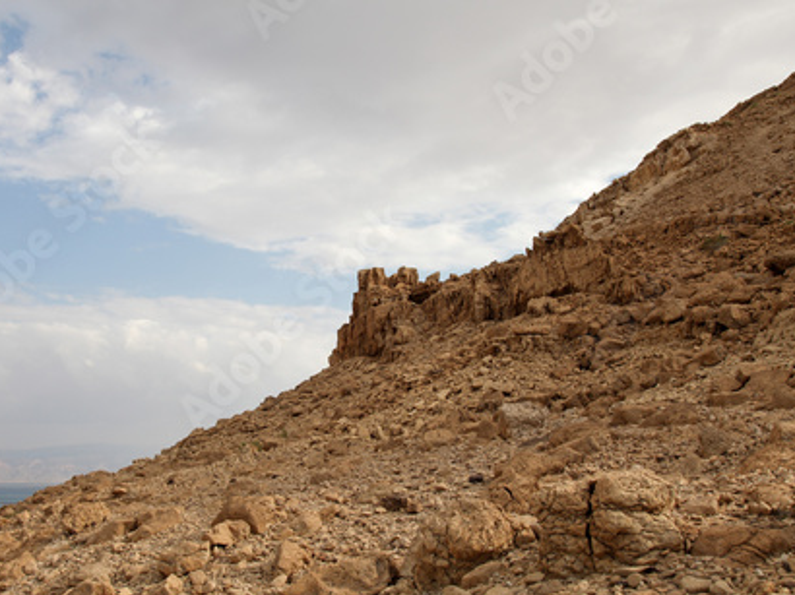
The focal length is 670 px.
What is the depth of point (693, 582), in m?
5.035
